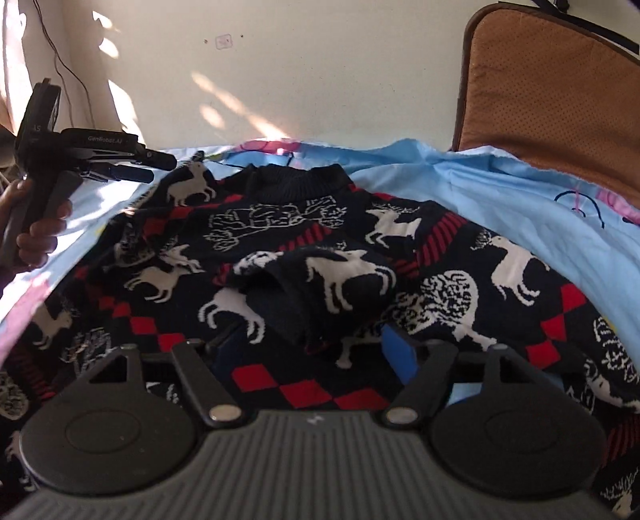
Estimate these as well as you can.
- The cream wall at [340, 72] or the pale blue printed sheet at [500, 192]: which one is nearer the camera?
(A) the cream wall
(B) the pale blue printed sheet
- (B)
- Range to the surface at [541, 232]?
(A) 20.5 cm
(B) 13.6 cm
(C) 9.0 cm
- (A)
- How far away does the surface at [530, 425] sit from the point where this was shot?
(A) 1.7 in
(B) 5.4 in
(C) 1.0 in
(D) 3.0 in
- (A)
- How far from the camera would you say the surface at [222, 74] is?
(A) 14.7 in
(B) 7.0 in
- (A)
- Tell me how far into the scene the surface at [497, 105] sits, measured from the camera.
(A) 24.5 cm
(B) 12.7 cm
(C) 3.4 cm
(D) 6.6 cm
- (A)
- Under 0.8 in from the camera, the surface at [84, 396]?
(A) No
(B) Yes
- (A)
